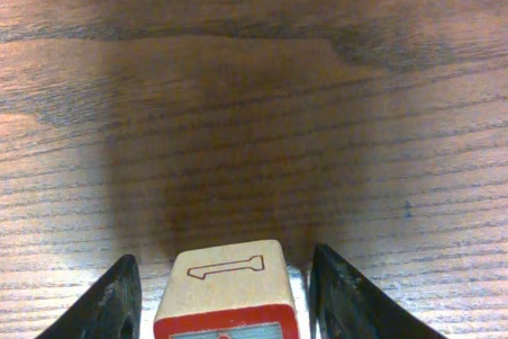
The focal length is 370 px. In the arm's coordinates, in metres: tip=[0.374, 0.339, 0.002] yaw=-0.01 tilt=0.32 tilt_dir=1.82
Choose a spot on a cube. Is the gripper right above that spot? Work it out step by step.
Cube: pixel (226, 310)
Spot straight below the gripper: (216, 284)
Error right in the image ≈ 0.004 m
Error up in the image ≈ 0.006 m (as if seen from straight overhead; perspective puts the point's pixel below the landing spot)
Image right, in the arm's axes = (cos(yaw), sin(yaw)) = (cos(-0.01), sin(-0.01)) = (1.000, -0.010)
Image up, in the arm's axes = (-sin(yaw), cos(yaw)) = (0.010, 1.000)
Move = error right × image right + error up × image up = 0.004 × (1.000, -0.010) + 0.006 × (0.010, 1.000) = (0.004, 0.006) m
Goal = tip + move = (0.374, 0.339) + (0.004, 0.006) = (0.378, 0.345) m
Distance to move = √(0.004² + 0.006²) = 0.007 m
Lined up (within 0.02 m)? 0.007 < 0.02, so yes
